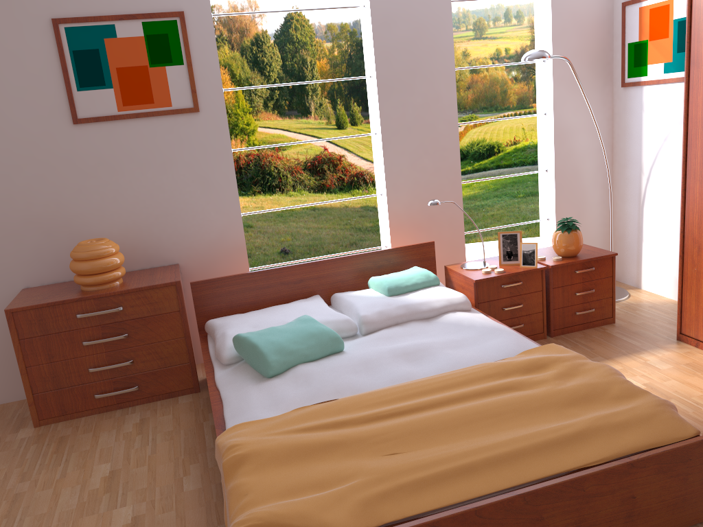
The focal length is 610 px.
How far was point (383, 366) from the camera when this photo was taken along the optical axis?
8.35ft

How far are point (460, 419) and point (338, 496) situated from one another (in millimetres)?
531

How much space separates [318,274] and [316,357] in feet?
2.80

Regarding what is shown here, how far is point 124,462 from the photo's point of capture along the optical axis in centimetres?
262

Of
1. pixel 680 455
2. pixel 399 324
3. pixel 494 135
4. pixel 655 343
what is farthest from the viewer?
pixel 494 135

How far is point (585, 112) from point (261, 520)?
3.44 metres

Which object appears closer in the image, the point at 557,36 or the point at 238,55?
the point at 557,36

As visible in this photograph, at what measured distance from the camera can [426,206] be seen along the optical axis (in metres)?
3.84

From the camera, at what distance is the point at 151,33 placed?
318 centimetres

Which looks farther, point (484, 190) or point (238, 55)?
point (484, 190)

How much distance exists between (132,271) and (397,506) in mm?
2281

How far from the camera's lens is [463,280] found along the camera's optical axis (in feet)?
11.0

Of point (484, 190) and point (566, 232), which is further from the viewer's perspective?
point (484, 190)

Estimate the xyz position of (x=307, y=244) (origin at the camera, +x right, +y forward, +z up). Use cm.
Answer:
(-42, 583, 18)

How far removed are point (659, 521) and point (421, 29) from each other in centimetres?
283

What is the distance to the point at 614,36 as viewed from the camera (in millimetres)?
3962

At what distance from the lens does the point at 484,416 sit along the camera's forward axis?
6.66ft

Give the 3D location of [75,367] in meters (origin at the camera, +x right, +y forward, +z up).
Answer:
(-1.37, 3.02, -0.52)

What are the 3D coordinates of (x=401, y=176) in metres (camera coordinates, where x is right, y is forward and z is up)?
(0.31, 3.75, 0.53)

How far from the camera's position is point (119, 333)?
3.05 m

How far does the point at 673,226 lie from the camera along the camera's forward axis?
12.3 ft

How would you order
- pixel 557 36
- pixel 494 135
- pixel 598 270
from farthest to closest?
pixel 494 135
pixel 557 36
pixel 598 270

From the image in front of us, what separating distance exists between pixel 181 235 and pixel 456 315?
5.24 feet
